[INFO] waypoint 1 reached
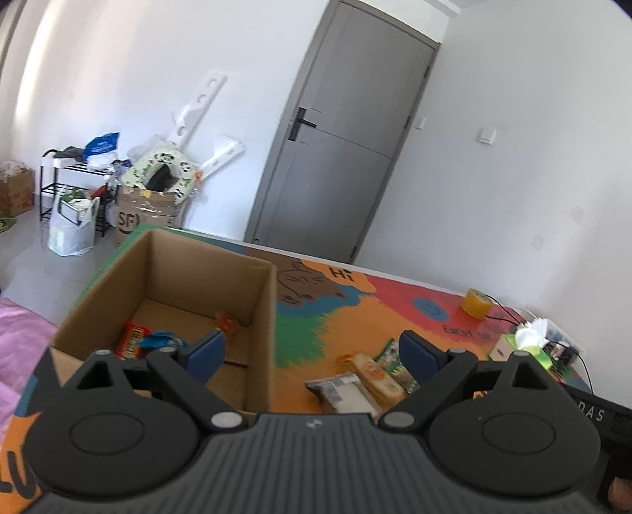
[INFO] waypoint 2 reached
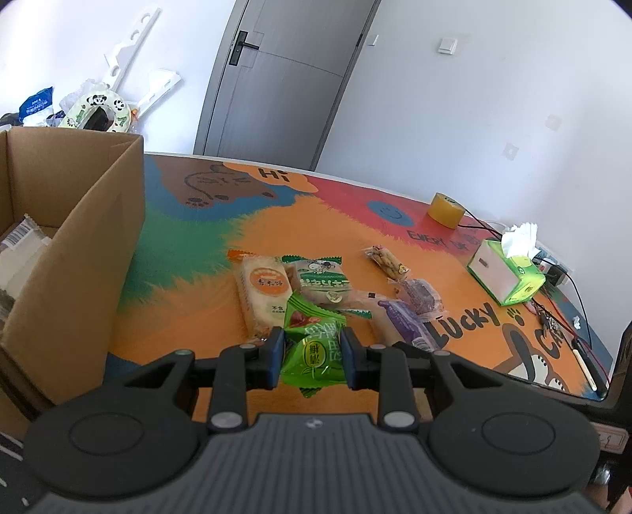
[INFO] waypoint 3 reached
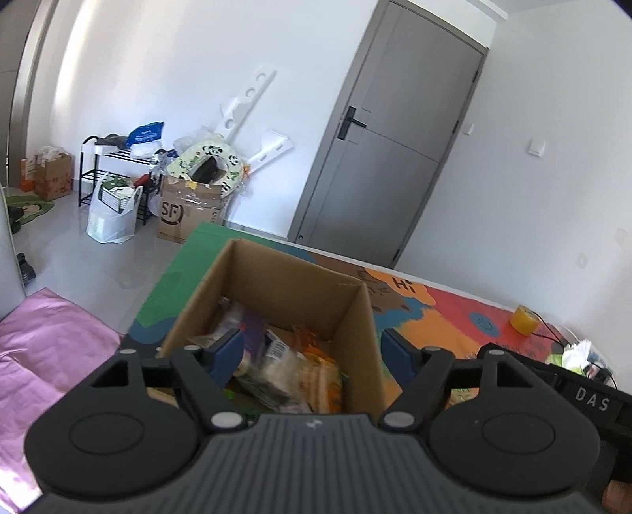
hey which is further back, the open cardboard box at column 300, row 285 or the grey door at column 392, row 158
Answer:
the grey door
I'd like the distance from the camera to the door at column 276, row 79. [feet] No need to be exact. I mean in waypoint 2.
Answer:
around 5 ft
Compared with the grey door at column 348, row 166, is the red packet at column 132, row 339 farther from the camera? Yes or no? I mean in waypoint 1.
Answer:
no
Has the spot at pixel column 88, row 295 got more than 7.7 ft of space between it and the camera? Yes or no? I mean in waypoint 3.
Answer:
no
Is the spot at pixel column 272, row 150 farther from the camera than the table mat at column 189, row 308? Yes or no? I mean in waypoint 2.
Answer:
yes
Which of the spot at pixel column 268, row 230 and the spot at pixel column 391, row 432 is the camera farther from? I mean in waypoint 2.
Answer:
the spot at pixel column 268, row 230
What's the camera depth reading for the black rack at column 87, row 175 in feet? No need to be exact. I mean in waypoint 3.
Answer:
around 5 ft
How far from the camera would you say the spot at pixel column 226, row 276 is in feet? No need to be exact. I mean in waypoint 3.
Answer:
around 1 ft
